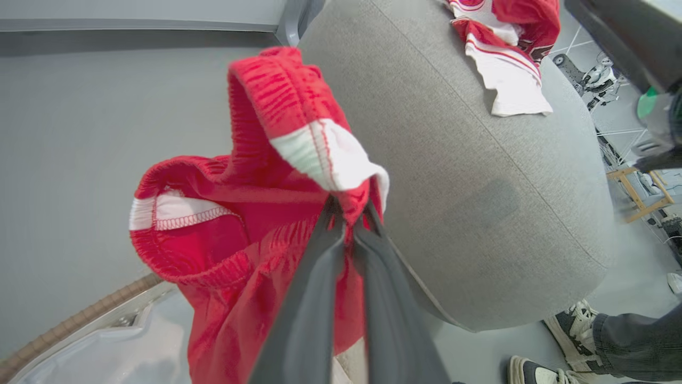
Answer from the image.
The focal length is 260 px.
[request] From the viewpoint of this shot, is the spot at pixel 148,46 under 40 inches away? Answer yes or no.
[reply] Yes.
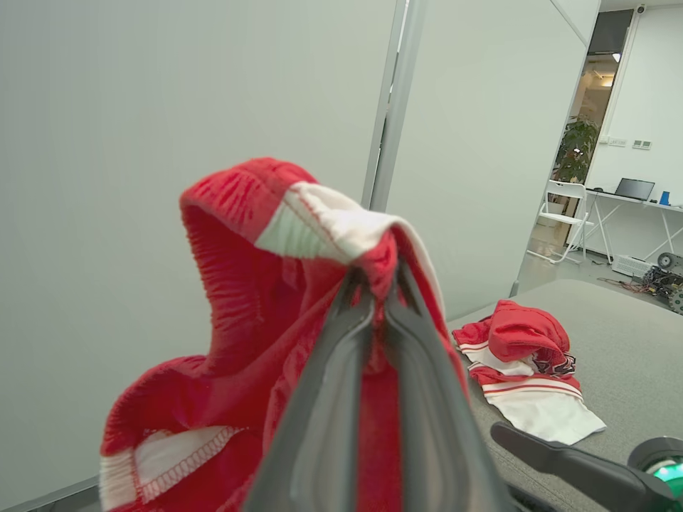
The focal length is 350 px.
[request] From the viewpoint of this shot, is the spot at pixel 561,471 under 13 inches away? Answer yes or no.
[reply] Yes.
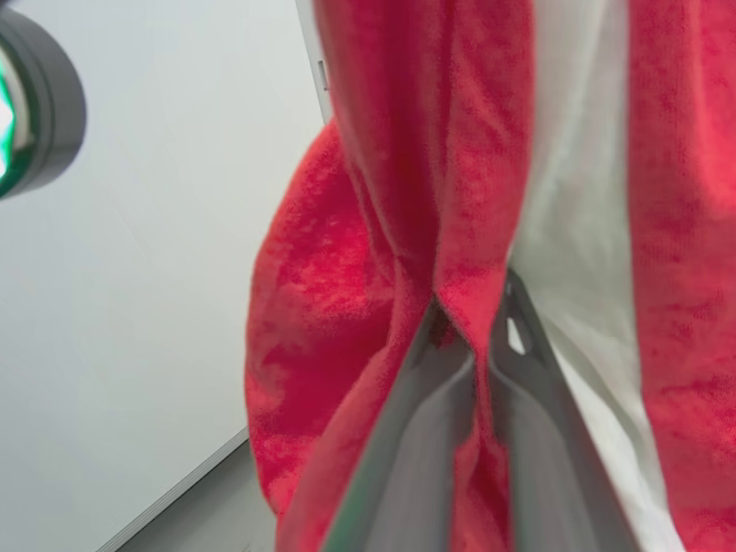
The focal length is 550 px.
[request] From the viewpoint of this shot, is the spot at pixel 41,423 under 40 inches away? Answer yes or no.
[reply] Yes.
